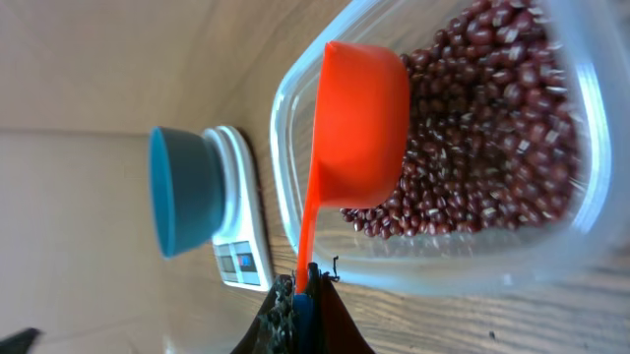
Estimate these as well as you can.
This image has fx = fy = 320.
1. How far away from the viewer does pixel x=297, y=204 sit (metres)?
0.192 metres
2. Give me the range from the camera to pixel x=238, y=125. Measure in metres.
0.443 metres
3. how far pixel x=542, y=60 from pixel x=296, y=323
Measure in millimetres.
114 millimetres
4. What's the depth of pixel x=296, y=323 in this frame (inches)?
2.6 inches
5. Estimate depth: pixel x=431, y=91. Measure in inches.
5.9 inches
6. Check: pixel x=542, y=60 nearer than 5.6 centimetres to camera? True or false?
false
